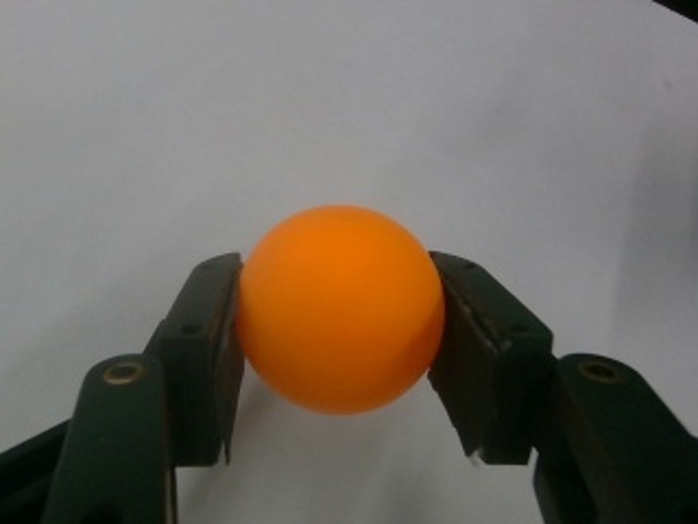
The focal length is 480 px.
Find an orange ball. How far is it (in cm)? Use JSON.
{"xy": [341, 306], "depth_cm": 6.6}
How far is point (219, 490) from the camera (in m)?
0.121
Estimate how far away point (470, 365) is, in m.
0.075
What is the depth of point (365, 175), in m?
0.184
